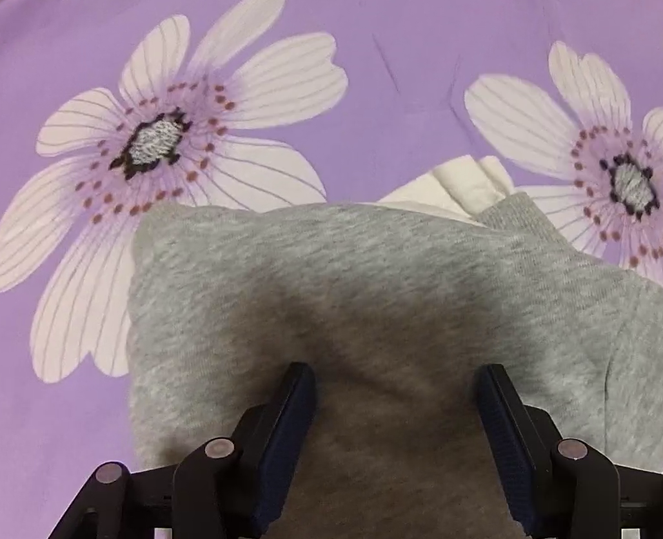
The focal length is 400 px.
**Question:** Camera distance of the spot at pixel (248, 499) in inches? Leave out the unit.
**Answer:** 2.6

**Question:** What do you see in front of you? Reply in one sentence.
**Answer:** A piece of grey fabric, possibly a folded garment, lies on a purple cloth printed with large white flowers, with my two black gripper fingers over it.

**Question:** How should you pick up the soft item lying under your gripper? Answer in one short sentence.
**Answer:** Pinch a fold of the fabric between the fingers and lift it slowly.

**Question:** Pick the farther one: the grey sweatshirt seen at (378, 321) or the purple flowered bedspread seen at (404, 44).
**Answer:** purple flowered bedspread

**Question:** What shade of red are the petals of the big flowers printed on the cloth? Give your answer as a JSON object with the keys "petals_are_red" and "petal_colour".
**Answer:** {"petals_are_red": false, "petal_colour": "white"}

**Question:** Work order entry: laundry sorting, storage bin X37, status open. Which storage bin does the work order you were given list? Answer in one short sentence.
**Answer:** The work order lists storage bin X37.

**Question:** Compared with the spot at pixel (182, 338), is the spot at pixel (277, 398) closer to the camera?
**Answer:** Yes

**Question:** Camera distance of the spot at pixel (225, 466) in inches? Leave out the unit.
**Answer:** 2.9

